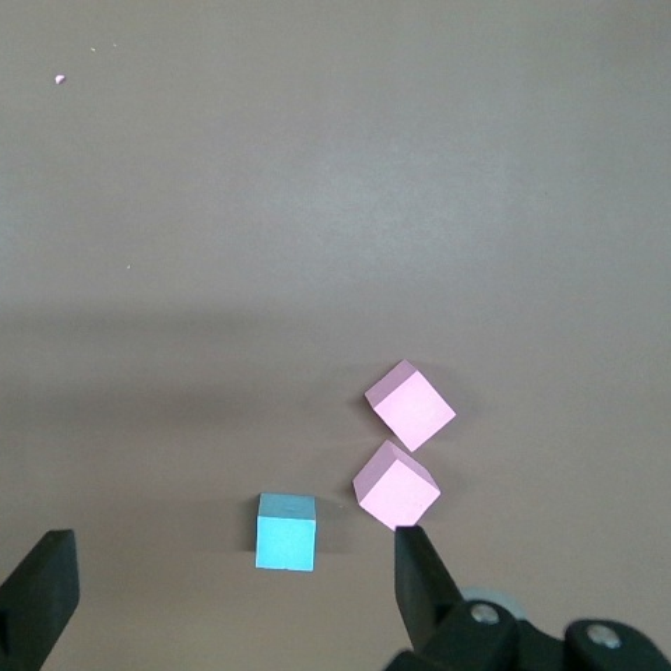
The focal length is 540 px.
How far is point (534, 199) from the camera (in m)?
0.562
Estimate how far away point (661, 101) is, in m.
0.544
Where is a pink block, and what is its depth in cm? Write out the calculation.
Pixel: (401, 397)
Edge pixels: (384, 376), (434, 434)
Size in the image = sqrt((434 - 384)^2 + (434 - 376)^2) = 77 px
Actual size ≈ 7.8 cm
Depth = focal length * actual size / size in the image = 540 * 7.8 / 77 = 54.7 cm
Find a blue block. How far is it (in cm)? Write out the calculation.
Pixel: (287, 516)
Edge pixels: (284, 570), (288, 496)
Size in the image = sqrt((288 - 284)^2 + (570 - 496)^2) = 74 px
Actual size ≈ 7.6 cm
Depth = focal length * actual size / size in the image = 540 * 7.6 / 74 = 55.5 cm
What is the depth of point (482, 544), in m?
0.619
